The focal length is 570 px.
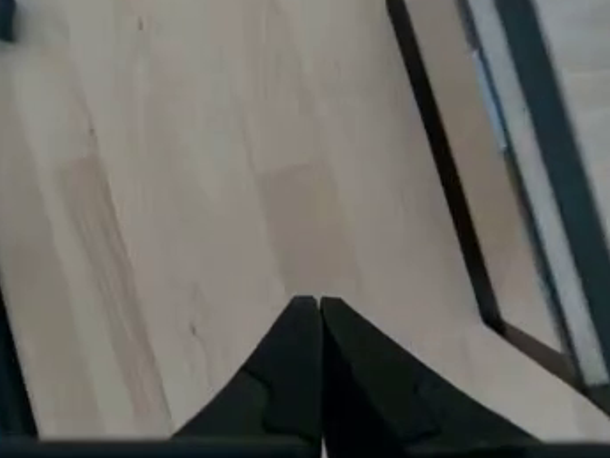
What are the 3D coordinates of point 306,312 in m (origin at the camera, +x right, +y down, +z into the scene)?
(0.000, 0.014, 0.097)

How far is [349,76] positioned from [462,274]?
13.6 centimetres

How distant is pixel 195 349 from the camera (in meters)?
0.359

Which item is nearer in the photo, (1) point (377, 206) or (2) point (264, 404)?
(2) point (264, 404)

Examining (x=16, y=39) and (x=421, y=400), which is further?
(x=16, y=39)

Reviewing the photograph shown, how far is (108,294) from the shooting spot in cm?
36.6

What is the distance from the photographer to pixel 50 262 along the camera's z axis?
0.371 meters

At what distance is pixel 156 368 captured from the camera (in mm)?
362

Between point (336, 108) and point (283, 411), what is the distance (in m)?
0.301

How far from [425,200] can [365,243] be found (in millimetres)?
43

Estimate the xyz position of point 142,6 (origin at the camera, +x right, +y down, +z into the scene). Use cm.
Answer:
(-10.5, -14.4, 36.3)

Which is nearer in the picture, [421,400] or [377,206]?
[421,400]

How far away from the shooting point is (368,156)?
1.141 ft

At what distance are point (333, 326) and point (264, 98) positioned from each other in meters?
0.282

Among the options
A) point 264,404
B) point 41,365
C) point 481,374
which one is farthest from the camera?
point 41,365

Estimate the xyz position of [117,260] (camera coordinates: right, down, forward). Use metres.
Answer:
(-0.122, 0.021, 0.365)

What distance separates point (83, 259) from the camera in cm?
36.8

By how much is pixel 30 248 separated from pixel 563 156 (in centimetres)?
33.1

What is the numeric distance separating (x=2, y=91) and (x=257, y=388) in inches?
15.01

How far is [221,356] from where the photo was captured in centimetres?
35.7

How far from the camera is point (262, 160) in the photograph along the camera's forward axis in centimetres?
35.5

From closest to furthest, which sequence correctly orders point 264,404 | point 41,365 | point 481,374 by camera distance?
point 264,404
point 481,374
point 41,365

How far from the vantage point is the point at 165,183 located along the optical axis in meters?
0.361
